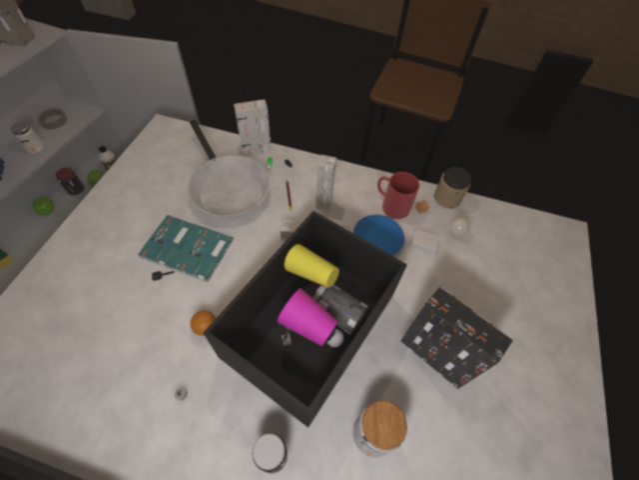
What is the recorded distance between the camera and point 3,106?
140.1 centimetres

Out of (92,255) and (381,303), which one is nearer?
(381,303)

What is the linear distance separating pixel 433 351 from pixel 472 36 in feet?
5.804

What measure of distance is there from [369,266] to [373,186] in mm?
358

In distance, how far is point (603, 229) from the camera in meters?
2.152

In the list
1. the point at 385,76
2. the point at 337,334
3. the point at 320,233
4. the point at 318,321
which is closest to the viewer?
the point at 318,321

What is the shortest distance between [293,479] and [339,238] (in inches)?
20.63

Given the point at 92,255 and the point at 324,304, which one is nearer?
the point at 324,304

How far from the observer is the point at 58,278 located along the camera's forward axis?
0.989 meters

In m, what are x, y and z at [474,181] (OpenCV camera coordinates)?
(0.947, -0.356, 2.316)

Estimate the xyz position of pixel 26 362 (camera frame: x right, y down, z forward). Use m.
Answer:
(-0.672, 0.280, 0.871)

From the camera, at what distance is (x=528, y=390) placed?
88.0 cm

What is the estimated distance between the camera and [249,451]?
79.1cm

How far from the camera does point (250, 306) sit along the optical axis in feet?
2.863

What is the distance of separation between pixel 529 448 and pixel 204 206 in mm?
1014

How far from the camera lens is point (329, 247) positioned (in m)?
0.993

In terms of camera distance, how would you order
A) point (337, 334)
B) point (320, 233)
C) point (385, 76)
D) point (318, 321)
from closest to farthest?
point (318, 321)
point (337, 334)
point (320, 233)
point (385, 76)

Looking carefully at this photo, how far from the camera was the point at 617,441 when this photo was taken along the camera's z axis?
5.099 feet

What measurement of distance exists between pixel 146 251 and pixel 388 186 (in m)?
0.692

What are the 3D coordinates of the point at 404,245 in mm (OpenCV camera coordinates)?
(244, 16, 1087)

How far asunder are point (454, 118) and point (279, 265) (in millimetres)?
2214

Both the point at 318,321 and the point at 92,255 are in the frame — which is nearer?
the point at 318,321

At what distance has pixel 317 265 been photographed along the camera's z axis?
824 millimetres
